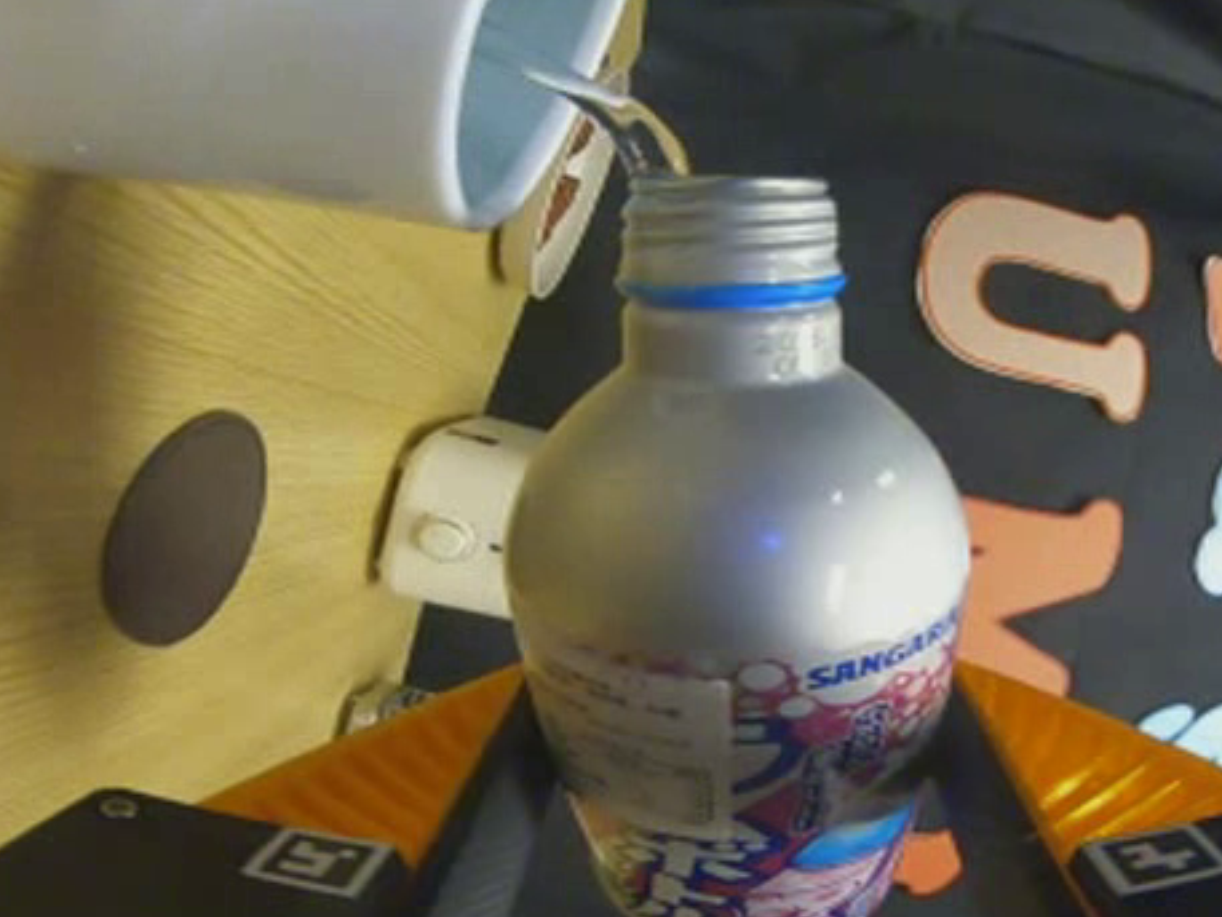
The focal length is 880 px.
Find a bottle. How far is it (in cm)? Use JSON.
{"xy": [736, 533], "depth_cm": 9.6}
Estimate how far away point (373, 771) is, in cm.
10.0
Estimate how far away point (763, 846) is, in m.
0.106
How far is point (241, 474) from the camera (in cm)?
28.7
